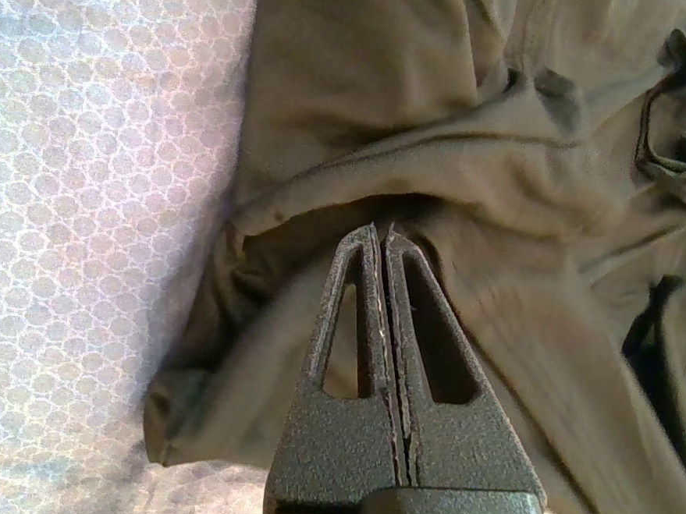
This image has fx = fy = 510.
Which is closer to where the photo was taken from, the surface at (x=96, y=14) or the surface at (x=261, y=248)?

The surface at (x=96, y=14)

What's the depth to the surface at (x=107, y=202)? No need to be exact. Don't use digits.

Sixteen centimetres

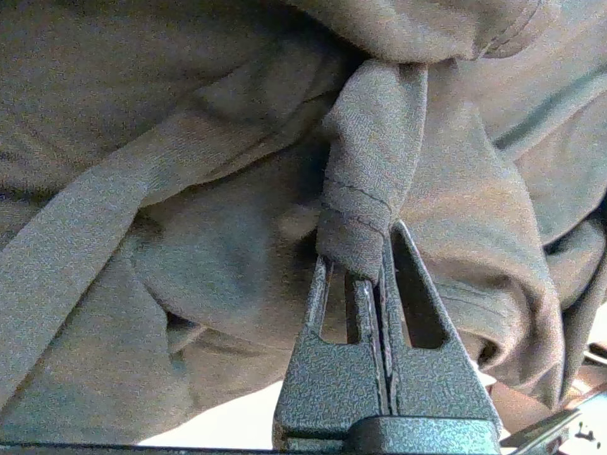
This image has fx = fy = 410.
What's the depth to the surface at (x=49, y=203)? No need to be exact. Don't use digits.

Eleven centimetres

